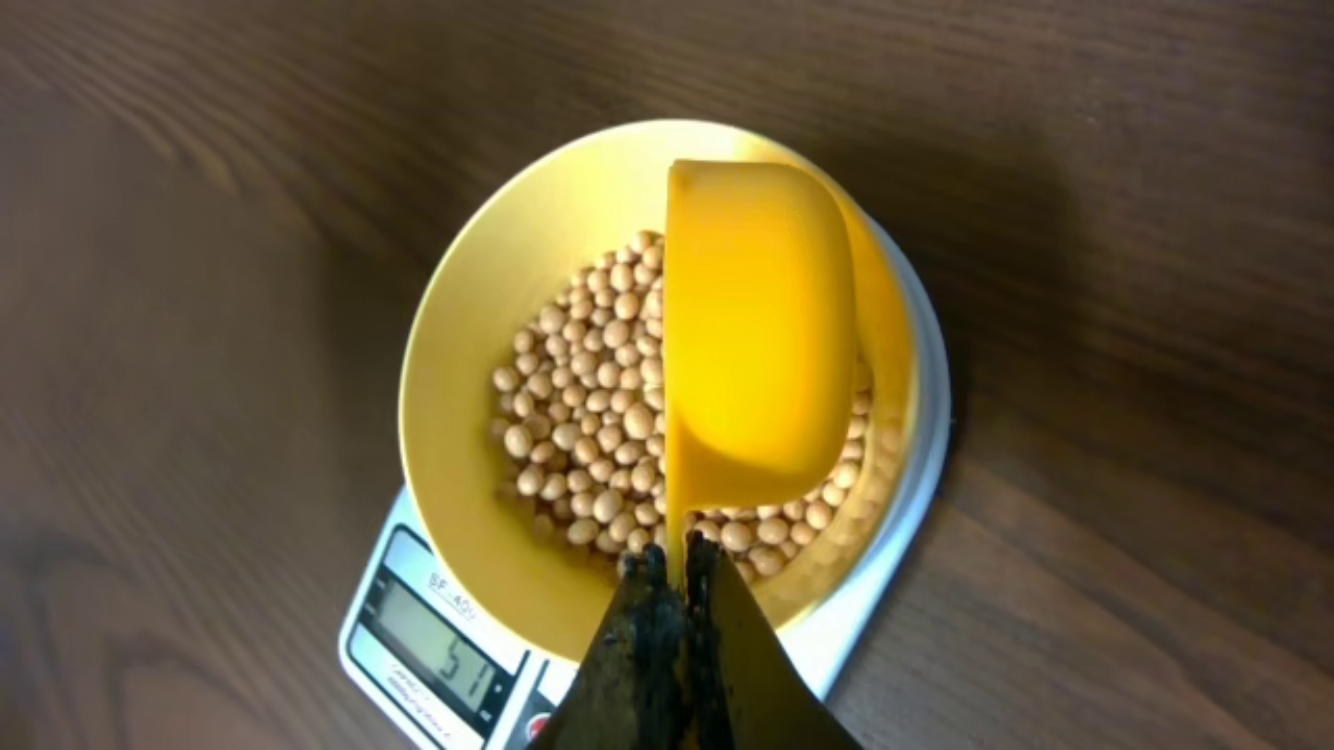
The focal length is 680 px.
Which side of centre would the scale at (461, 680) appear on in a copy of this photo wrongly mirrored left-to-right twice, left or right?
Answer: left
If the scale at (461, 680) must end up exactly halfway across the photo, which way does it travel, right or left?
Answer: right
